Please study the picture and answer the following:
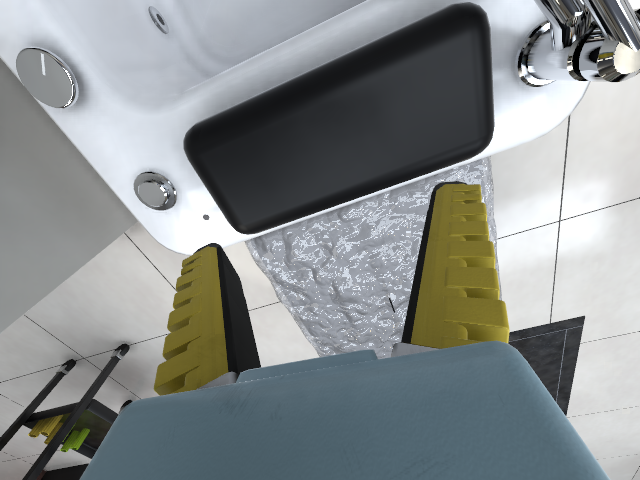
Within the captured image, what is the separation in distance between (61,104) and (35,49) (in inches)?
1.65

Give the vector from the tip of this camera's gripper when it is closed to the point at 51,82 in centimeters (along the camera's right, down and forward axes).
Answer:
(-24.5, -14.1, 10.1)

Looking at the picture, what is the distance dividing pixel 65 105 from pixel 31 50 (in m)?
0.04

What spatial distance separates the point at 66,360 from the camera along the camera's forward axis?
3.689ft

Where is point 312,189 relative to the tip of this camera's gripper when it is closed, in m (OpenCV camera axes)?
(-0.010, -0.046, 0.108)

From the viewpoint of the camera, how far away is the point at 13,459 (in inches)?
65.61

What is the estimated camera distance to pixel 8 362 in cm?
113.4

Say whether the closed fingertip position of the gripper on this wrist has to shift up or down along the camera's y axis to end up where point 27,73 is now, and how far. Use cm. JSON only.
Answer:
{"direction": "up", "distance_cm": 14.7}

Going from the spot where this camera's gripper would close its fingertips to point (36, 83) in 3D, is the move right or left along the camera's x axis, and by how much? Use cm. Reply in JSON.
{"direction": "left", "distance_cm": 25.9}

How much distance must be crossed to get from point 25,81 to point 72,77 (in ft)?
0.14

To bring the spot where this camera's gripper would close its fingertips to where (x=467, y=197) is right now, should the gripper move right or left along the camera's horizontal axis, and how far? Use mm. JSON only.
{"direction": "right", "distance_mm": 54}

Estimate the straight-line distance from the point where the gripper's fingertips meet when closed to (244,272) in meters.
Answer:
0.78

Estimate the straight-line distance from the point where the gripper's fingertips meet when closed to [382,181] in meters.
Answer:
0.13

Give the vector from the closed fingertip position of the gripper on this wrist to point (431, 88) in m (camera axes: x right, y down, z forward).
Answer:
(0.082, -0.115, 0.065)

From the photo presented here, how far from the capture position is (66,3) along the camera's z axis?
24.6 cm

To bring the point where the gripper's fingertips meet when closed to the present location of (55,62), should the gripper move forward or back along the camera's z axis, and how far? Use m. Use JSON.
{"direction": "forward", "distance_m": 0.093}

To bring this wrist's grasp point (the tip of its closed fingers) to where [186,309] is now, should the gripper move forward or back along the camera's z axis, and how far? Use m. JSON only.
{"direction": "back", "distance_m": 0.044}

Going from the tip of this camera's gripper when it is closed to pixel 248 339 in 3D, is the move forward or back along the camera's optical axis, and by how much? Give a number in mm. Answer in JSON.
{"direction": "back", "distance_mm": 39}

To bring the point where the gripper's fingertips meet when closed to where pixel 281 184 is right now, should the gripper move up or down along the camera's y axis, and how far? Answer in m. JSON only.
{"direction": "up", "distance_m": 0.050}

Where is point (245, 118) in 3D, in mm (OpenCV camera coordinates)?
(-61, -100, 220)
